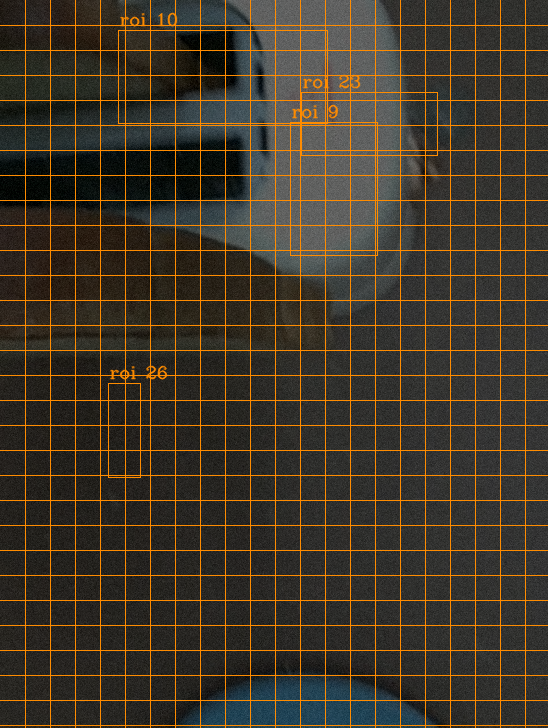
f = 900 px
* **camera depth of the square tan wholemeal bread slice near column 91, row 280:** 5 in
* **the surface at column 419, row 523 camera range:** 19 in
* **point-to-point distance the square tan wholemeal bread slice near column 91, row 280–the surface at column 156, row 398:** 15 in
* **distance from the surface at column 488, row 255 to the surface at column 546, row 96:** 4 in
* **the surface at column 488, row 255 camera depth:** 19 in
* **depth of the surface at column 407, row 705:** 19 in
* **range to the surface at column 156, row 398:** 20 in
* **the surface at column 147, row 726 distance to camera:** 20 in
